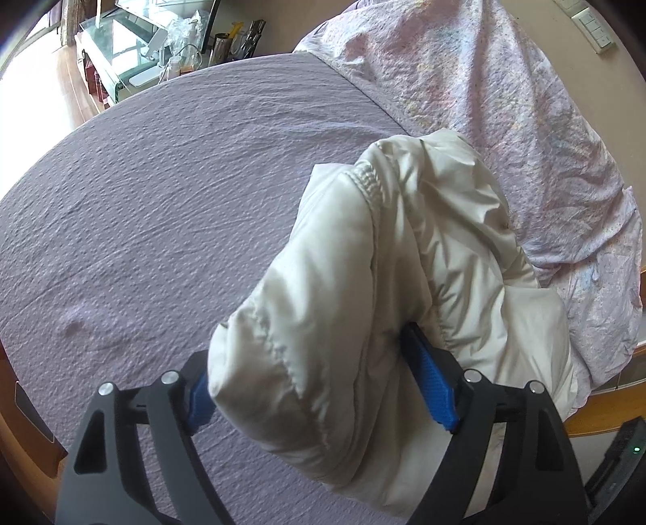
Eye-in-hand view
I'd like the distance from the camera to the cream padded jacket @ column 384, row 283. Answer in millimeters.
113
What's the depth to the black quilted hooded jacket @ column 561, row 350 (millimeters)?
Not visible.
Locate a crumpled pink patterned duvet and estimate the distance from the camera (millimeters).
column 505, row 121, 229mm
